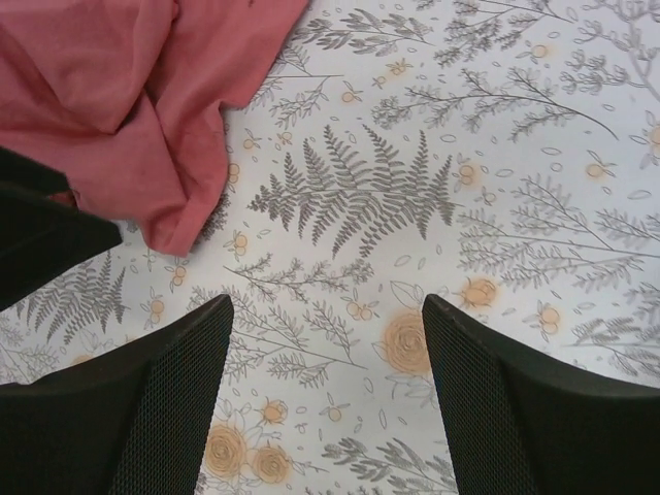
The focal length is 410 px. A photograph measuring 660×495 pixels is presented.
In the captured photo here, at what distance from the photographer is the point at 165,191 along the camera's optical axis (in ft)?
1.027

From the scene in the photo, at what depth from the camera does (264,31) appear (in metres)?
0.317

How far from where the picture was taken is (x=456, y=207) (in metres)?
0.279

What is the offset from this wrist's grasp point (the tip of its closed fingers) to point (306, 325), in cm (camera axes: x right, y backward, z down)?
(-1.6, -15.3, 3.5)

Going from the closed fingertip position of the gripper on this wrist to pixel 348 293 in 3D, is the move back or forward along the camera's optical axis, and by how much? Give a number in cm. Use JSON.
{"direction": "forward", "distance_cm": 14.6}

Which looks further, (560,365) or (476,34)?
(476,34)

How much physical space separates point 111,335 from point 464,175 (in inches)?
12.55

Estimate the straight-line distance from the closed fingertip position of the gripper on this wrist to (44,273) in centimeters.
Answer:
14.6

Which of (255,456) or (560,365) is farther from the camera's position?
(255,456)

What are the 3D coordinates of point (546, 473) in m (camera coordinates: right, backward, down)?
(0.036, -0.067, 0.037)

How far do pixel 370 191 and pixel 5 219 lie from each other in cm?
21.2

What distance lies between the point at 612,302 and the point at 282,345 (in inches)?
8.73

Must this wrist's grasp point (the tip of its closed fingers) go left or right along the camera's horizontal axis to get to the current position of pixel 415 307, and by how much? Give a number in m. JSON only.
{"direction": "right", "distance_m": 0.060}

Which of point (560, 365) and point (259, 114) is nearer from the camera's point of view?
point (560, 365)

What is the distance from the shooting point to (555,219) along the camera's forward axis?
0.260 meters

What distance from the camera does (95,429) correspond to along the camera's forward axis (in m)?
0.065

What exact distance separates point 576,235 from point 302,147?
0.201 metres

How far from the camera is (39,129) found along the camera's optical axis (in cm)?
33.9

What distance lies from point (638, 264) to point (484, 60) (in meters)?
0.167

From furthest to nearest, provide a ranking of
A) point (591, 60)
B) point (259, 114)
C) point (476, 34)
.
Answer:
point (259, 114) → point (476, 34) → point (591, 60)

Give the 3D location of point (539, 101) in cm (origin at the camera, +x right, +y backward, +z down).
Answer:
(14.0, -26.9, -10.1)

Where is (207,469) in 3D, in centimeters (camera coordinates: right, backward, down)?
(-9.6, -31.4, 17.0)

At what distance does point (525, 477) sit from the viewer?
0.073m

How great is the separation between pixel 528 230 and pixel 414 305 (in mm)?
90

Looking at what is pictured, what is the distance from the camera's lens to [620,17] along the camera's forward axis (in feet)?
0.851

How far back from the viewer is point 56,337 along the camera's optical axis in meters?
0.370

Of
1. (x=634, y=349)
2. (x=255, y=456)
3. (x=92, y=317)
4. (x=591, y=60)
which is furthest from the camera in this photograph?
(x=92, y=317)
